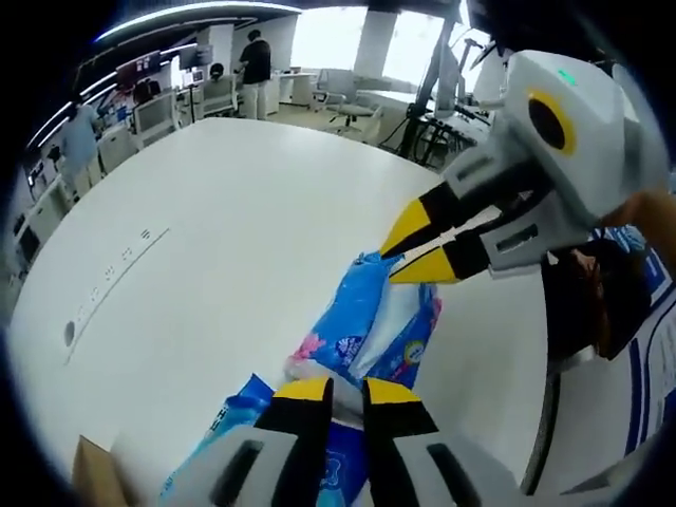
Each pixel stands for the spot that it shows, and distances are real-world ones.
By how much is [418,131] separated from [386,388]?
2.391 feet

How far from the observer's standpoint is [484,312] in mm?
236

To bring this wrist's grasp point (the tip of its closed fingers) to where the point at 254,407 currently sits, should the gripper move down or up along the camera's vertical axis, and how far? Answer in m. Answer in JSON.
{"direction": "down", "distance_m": 0.034}

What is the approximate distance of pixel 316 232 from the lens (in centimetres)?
26.8

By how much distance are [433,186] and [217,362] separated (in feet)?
1.489

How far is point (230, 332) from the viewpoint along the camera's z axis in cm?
17.9

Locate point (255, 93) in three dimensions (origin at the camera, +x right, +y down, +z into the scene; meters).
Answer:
(-1.259, -2.451, 2.060)

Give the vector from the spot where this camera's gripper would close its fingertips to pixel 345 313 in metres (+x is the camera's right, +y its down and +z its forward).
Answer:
(0.001, -0.023, 0.031)

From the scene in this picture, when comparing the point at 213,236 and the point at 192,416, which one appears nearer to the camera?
the point at 192,416

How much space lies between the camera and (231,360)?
0.541 feet

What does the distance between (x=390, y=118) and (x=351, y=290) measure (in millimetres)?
1948

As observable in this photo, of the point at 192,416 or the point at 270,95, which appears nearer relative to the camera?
the point at 192,416

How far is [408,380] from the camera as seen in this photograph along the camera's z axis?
141mm

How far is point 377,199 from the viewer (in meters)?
0.333

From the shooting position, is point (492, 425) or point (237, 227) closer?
point (492, 425)

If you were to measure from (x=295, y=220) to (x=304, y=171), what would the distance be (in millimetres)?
137

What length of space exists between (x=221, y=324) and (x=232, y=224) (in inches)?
5.48

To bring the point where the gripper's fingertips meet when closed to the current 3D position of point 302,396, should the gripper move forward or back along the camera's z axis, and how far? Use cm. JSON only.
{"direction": "back", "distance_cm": 4.2}

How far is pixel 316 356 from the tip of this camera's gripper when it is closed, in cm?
2.4

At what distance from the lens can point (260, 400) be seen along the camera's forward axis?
4.62 inches

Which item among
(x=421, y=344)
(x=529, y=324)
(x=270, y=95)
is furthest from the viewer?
(x=270, y=95)

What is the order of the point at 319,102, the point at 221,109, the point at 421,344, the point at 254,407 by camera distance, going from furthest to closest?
1. the point at 319,102
2. the point at 221,109
3. the point at 421,344
4. the point at 254,407

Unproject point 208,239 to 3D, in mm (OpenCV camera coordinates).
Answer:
(-175, -44, 238)

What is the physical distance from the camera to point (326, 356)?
5.38 inches

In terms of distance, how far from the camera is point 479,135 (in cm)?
48.1

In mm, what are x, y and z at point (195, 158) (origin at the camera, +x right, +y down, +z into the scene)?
(-343, -261, 364)

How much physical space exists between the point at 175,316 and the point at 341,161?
0.385 metres
